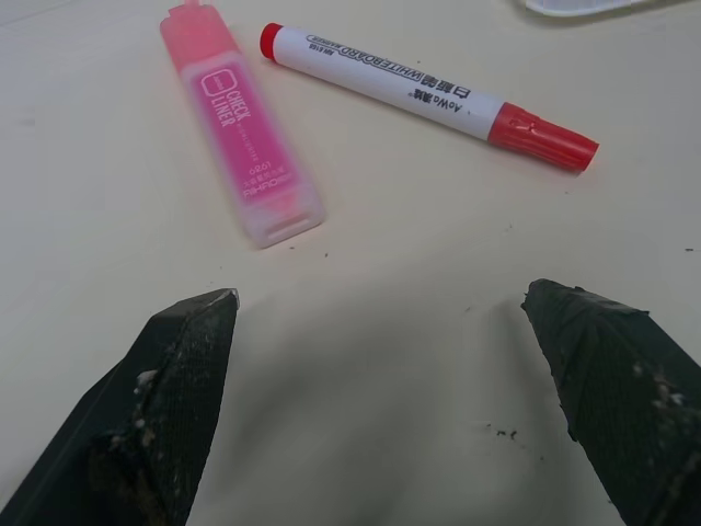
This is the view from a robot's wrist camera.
Determine the distance from the spot at (194, 387) to the highlighter at (242, 166). [cm] Just the number.
7.7

please estimate depth for the red marker at (426, 95)
[cm] Just the number.
14.4

Let me know the depth of the spot at (471, 176). [cm] Just the number.
14.2

Distance from camera to the spot at (389, 193): does it exceed 11 centimeters?
Yes.

